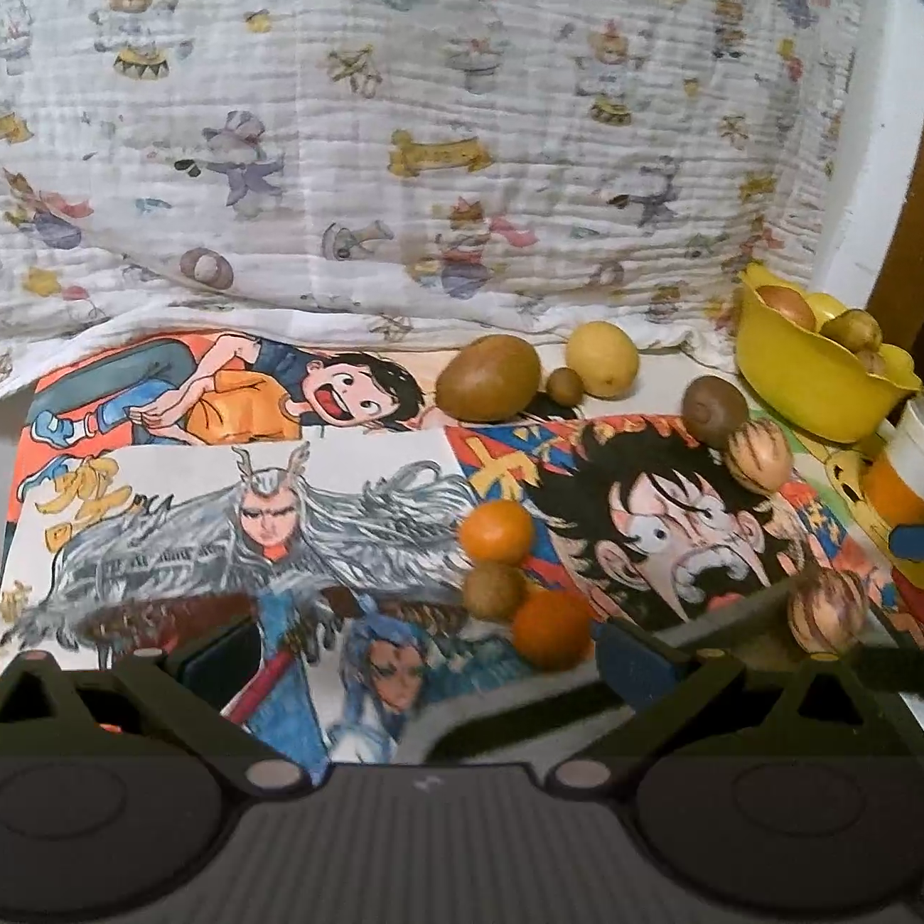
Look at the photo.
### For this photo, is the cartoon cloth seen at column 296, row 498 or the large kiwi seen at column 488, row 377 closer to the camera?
Should be the cartoon cloth.

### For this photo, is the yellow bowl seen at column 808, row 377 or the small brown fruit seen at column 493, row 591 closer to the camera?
Should be the small brown fruit.

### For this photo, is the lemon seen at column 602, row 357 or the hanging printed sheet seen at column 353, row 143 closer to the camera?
Should be the hanging printed sheet.

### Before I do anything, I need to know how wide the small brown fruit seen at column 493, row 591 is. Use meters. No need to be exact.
It measures about 0.03 meters.

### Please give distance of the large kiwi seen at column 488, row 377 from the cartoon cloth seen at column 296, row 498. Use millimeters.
Roughly 136 millimeters in a straight line.

